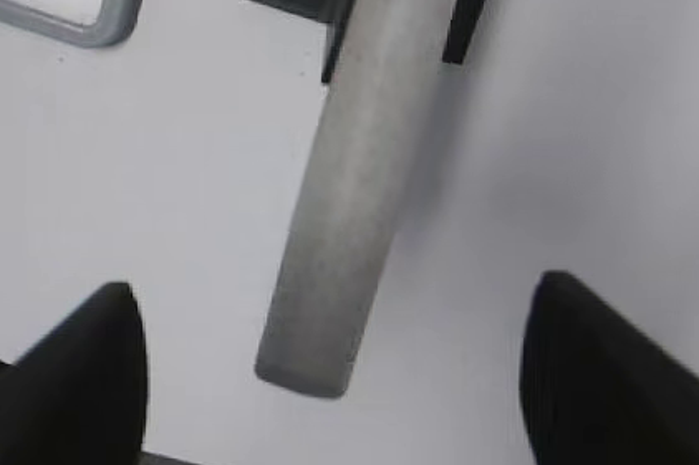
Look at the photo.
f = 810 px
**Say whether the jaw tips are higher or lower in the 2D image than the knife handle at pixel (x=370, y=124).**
lower

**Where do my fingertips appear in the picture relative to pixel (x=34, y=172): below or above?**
below

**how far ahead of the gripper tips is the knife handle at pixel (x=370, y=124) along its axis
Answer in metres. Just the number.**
0.032

